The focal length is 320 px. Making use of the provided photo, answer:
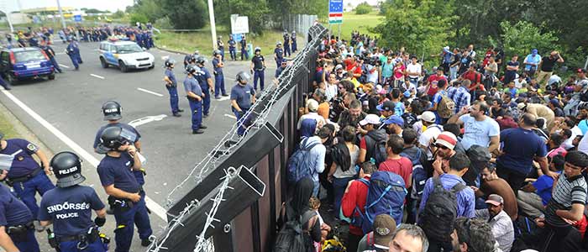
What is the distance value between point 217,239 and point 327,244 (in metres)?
2.72

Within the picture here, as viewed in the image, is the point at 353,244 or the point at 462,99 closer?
the point at 353,244

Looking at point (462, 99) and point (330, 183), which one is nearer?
point (330, 183)

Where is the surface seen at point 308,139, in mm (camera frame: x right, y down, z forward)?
(205, 182, 4488)

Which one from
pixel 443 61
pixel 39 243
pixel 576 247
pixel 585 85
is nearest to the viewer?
pixel 576 247

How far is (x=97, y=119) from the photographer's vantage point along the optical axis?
395 inches

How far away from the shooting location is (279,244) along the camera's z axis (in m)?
3.05

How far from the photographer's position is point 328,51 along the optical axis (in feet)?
39.1

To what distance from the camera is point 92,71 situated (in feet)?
59.4

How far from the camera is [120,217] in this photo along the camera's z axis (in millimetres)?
4090

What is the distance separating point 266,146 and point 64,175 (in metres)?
2.42

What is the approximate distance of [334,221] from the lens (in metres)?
5.16

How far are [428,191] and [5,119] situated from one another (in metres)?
12.1

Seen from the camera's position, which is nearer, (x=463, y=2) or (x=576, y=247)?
(x=576, y=247)

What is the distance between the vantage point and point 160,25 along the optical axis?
42.5 metres

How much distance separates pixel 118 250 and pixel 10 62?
14815 mm

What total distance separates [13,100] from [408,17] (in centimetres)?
1876

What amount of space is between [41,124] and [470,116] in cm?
1119

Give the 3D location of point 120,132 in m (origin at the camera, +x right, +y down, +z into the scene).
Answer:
(-2.14, 0.08, 3.96)

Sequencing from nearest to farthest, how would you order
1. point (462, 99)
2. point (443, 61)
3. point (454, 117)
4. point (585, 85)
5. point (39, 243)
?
point (39, 243) < point (454, 117) < point (462, 99) < point (585, 85) < point (443, 61)

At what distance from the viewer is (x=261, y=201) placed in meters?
2.73

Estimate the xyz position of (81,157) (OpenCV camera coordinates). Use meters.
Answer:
(-4.81, 0.71, 7.30)

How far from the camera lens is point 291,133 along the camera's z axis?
5250 mm
